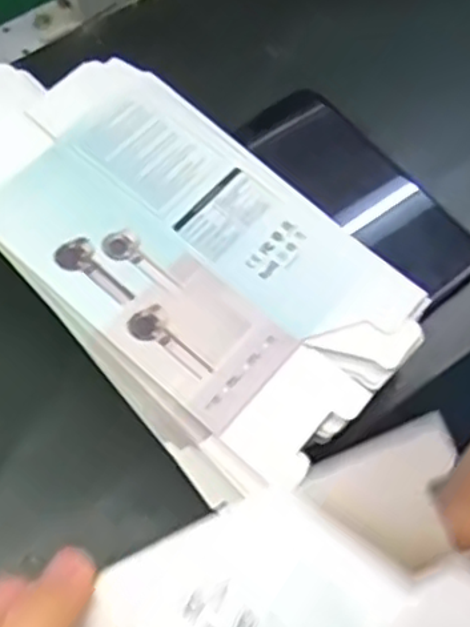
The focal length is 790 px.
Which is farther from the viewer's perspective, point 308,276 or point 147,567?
point 308,276

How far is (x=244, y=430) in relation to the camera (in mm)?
346

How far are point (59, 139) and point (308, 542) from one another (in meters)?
0.276

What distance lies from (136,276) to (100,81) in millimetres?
122

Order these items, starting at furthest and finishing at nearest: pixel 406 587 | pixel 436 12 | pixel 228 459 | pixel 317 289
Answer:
pixel 436 12
pixel 317 289
pixel 228 459
pixel 406 587

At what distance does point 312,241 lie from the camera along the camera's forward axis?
15.16 inches

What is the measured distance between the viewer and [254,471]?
0.336 m

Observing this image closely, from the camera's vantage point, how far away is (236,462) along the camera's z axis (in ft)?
1.112

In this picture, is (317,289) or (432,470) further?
(317,289)

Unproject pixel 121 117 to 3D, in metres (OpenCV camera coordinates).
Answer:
(-0.059, -0.103, 0.405)

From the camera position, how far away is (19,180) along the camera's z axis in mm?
382

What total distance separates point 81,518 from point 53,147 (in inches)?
7.15

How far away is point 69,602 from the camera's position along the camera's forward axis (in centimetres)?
17.8

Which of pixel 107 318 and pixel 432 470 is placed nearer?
pixel 432 470

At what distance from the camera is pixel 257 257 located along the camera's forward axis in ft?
1.245

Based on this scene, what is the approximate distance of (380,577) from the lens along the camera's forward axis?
18.1 cm

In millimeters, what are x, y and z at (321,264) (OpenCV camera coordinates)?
(41, -24, 382)

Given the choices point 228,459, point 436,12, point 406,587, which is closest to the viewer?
point 406,587

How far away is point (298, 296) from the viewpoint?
37.2 centimetres

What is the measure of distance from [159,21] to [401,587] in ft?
1.443

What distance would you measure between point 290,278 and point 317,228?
3.3cm

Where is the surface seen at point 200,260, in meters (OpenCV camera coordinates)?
(-0.017, -0.026, 0.376)

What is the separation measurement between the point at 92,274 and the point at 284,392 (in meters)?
0.102
